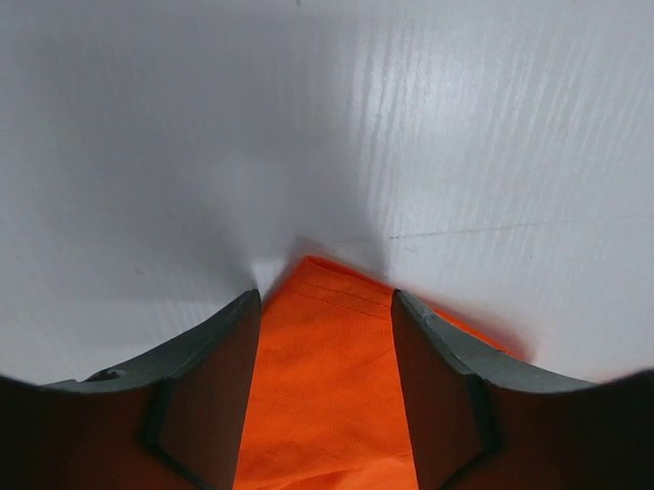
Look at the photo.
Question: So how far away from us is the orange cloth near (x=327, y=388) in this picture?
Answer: 0.18 m

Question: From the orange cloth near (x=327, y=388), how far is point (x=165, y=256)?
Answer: 0.09 m

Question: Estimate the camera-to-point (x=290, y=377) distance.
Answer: 0.17 m

